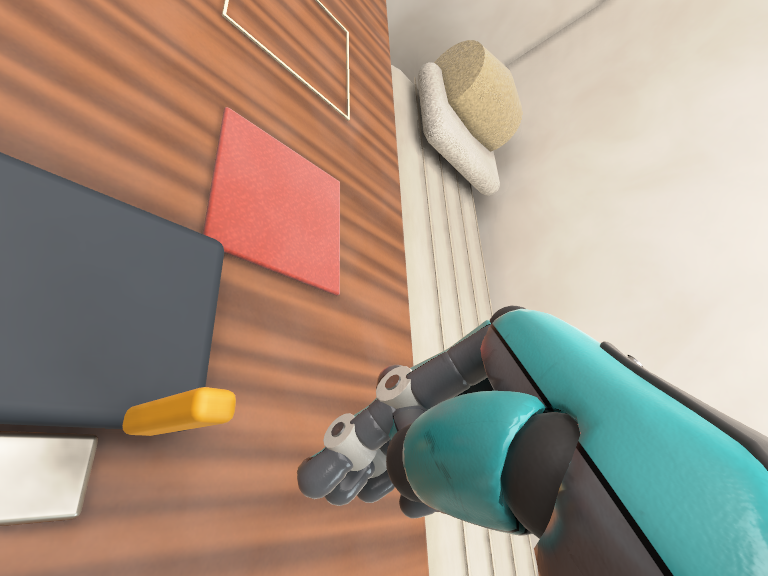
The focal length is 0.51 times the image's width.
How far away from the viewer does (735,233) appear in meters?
1.166

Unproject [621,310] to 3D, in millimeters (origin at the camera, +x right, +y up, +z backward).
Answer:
(765, -72, -1298)

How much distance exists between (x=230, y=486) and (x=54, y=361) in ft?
0.311

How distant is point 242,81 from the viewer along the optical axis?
27.6cm

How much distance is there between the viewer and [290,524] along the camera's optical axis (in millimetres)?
205

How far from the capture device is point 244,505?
19.0 cm

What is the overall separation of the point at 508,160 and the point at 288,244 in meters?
1.707

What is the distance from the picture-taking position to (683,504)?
4.0cm

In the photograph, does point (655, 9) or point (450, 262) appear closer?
point (450, 262)

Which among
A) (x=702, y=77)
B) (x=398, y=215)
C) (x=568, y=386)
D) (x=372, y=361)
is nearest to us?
(x=568, y=386)

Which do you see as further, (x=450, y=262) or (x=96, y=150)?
(x=450, y=262)

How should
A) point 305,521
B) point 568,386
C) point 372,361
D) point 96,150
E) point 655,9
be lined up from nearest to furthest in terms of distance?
1. point 568,386
2. point 96,150
3. point 305,521
4. point 372,361
5. point 655,9

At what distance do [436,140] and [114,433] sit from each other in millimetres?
1344

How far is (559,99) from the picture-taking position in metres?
1.686

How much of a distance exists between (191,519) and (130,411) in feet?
0.239

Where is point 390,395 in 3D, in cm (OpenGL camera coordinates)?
(0.1, -2.4, -9.2)

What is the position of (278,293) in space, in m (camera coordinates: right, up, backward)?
(-0.064, -0.003, -0.244)

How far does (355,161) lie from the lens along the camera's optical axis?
1.169 feet

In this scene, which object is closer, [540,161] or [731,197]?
[731,197]

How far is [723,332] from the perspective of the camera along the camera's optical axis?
1.117 m

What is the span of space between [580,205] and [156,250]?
62.31 inches

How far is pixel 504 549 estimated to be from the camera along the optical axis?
1060 mm

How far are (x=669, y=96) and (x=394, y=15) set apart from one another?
3.631ft
